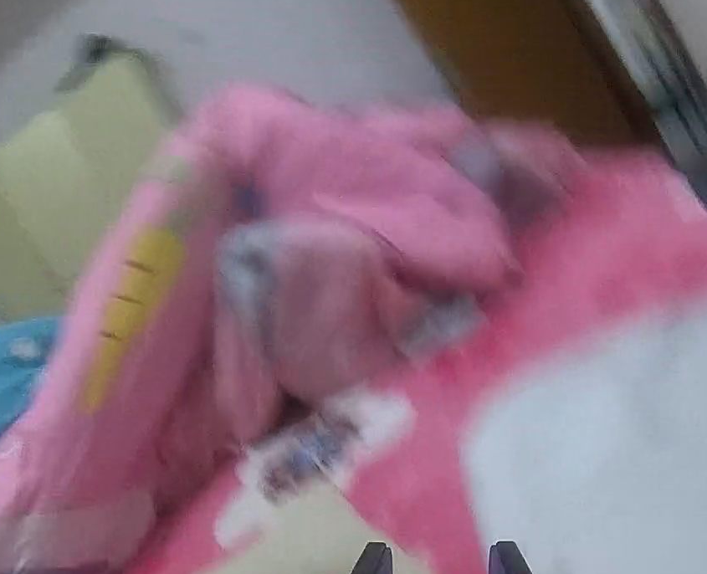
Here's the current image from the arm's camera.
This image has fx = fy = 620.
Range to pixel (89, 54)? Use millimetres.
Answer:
Around 2177 millimetres.
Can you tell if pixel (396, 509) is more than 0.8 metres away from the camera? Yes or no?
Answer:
no
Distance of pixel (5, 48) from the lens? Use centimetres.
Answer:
Estimated at 243.2 centimetres.
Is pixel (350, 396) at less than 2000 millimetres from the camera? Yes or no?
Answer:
yes
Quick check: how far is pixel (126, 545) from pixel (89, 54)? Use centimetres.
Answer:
About 211.4 centimetres apart.
